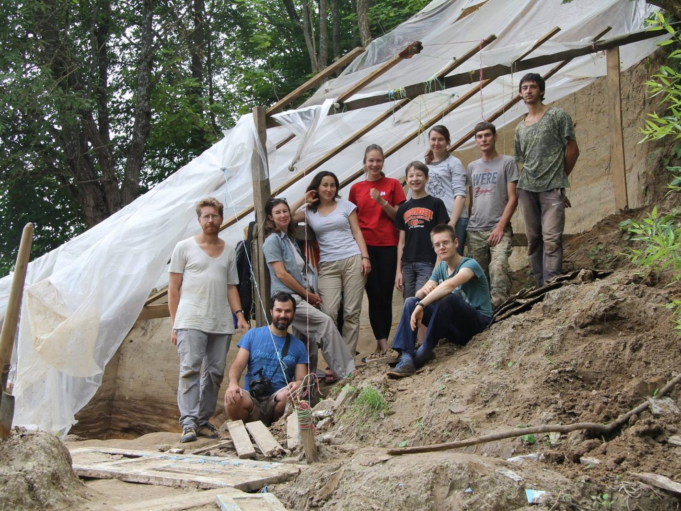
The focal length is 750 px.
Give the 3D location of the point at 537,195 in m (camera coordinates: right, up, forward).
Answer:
(1.47, 0.45, 5.59)

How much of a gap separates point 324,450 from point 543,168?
2.67 m

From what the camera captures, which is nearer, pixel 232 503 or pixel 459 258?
pixel 232 503

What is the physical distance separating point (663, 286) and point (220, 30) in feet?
37.3

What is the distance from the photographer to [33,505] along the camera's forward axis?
3.06 m

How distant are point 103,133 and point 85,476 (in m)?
8.81

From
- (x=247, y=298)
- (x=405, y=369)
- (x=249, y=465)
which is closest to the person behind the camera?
(x=249, y=465)

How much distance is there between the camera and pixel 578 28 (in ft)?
23.3

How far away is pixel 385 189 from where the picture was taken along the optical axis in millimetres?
6190

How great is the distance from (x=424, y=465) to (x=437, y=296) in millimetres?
1758

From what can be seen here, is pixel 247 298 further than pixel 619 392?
Yes

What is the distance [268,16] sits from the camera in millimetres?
14734

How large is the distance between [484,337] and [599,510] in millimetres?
2028

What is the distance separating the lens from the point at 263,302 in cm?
630

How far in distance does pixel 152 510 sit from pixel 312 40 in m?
11.4

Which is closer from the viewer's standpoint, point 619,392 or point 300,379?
point 619,392

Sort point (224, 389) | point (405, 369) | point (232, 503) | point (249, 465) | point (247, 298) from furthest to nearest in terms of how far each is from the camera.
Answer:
1. point (224, 389)
2. point (247, 298)
3. point (405, 369)
4. point (249, 465)
5. point (232, 503)

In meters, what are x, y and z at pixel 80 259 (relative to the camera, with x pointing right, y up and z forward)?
(-2.11, -0.03, 6.09)

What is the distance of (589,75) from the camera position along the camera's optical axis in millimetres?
7344

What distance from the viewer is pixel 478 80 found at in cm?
656

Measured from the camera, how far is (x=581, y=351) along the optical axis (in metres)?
4.38

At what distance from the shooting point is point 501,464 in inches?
134

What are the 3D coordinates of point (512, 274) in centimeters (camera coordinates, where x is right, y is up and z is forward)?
(160, -18, 698)
